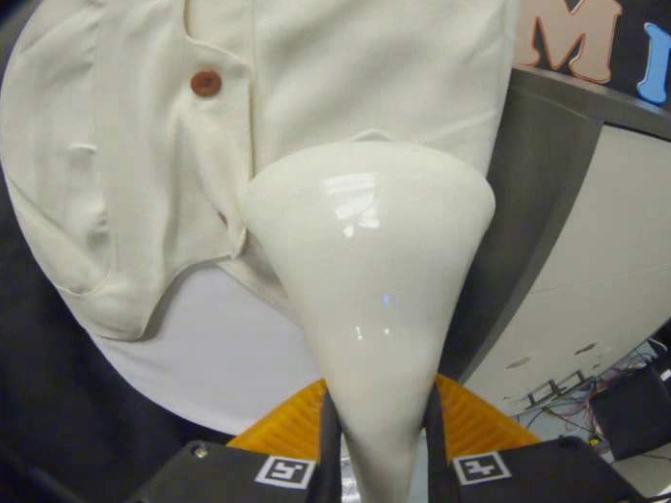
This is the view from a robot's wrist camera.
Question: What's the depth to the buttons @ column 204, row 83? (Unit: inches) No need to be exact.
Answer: 6 inches.

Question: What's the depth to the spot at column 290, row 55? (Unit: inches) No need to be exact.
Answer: 6 inches.

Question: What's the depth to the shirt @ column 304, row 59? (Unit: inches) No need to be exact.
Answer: 6 inches.

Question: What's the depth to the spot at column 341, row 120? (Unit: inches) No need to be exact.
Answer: 7 inches.

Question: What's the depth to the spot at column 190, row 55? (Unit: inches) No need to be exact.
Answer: 5 inches.

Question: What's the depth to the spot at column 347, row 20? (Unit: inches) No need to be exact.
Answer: 5 inches.

